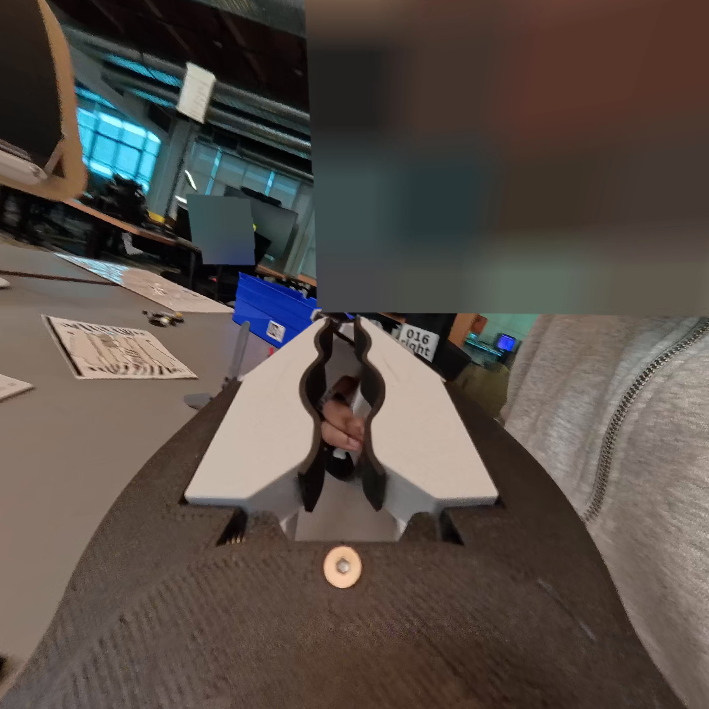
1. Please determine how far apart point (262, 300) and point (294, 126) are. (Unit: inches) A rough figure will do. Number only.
212
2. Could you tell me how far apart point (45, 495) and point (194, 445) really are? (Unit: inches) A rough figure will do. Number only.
6
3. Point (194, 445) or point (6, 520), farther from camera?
point (6, 520)
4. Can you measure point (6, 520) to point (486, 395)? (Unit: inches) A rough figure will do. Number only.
193
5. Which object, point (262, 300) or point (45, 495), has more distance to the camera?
point (262, 300)
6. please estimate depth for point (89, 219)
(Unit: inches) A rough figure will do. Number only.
81
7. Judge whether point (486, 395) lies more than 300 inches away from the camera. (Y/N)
N.
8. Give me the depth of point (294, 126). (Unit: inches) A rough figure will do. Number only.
187
